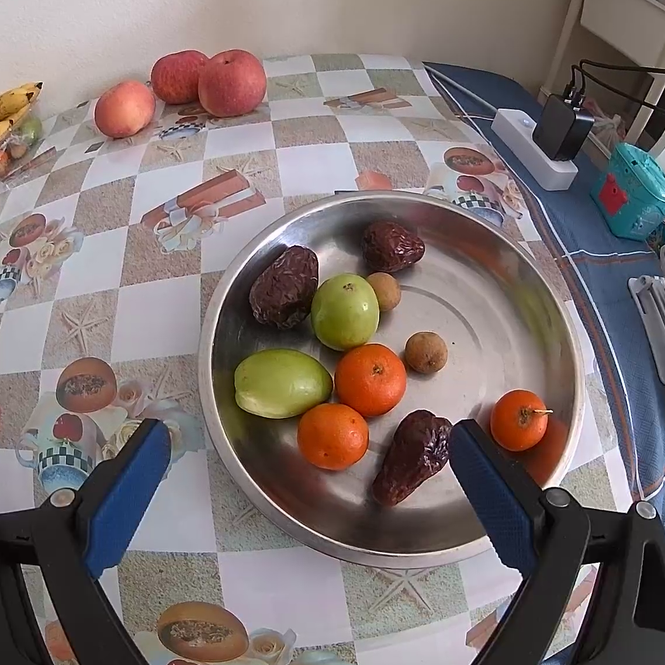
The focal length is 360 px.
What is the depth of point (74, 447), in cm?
18.2
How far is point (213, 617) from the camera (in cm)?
13.8
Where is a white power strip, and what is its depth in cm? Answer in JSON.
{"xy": [514, 125], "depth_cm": 29.5}
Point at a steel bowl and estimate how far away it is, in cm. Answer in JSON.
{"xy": [475, 289], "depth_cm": 22.7}
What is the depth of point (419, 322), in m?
0.221
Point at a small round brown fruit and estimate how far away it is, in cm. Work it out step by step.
Location: (426, 353)
Edge pixels: (404, 352), (447, 352)
Size in the image = 447 - 404 = 43 px
Physical size ~ 2.5 cm
Distance = focal length * physical size / size in the image = 360 * 2.5 / 43 = 20.9 cm
